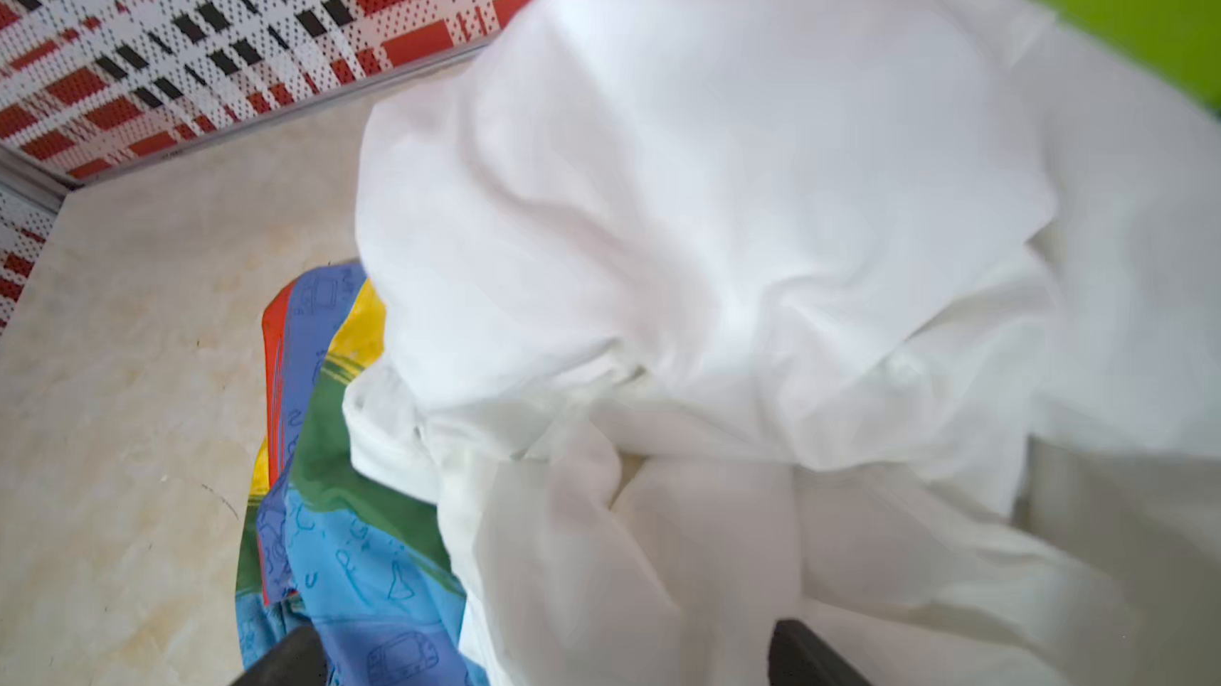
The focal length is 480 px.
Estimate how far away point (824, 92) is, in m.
0.102
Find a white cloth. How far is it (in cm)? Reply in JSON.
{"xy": [693, 237], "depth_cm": 11.6}
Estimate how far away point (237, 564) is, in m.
0.299
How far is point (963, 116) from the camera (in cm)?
9.5
